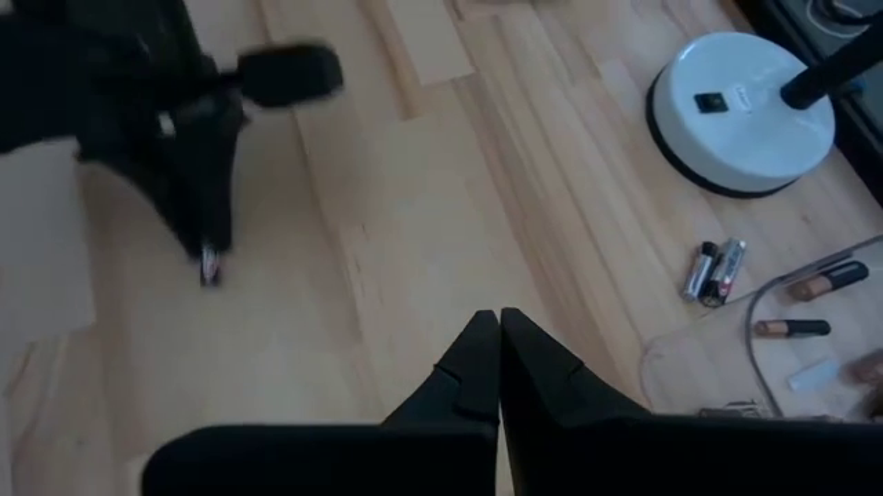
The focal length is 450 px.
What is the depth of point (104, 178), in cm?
27.9
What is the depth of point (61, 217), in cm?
26.9
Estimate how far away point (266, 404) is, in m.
0.24
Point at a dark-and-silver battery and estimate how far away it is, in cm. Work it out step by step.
Position in the image: (727, 263)
Edges: (708, 307), (739, 240)
Size in the image = √((739 - 708)² + (307 - 240)²) = 74 px
Actual size ≈ 5.1 cm
Distance = focal length × actual size / size in the image = 450 × 5.1 / 74 = 31.0 cm
